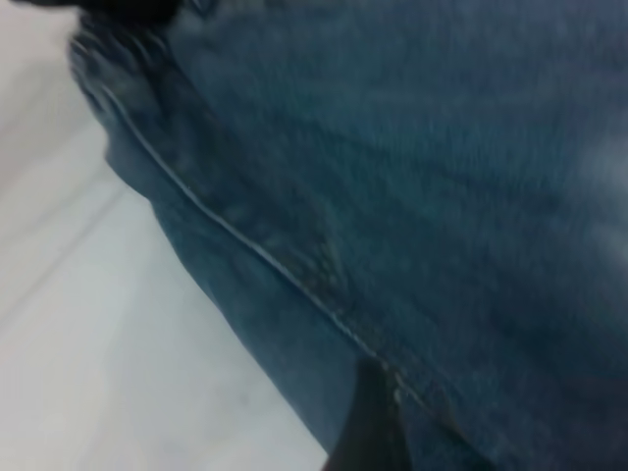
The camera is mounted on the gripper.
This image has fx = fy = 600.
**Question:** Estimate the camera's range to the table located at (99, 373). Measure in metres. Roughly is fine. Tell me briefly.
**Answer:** The distance from the camera to the table located at (99, 373) is 0.25 metres.

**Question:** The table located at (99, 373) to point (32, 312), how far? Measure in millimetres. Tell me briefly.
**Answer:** Measured in 3D, the distance from the table located at (99, 373) to point (32, 312) is 51 millimetres.

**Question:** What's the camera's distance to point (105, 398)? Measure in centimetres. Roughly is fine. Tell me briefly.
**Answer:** The range from the camera to point (105, 398) is 24 centimetres.

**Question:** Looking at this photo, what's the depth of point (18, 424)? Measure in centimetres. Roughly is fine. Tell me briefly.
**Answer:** The camera is separated from point (18, 424) by 25 centimetres.

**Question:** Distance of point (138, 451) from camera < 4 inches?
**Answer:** No

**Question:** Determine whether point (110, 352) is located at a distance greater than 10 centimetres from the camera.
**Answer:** Yes

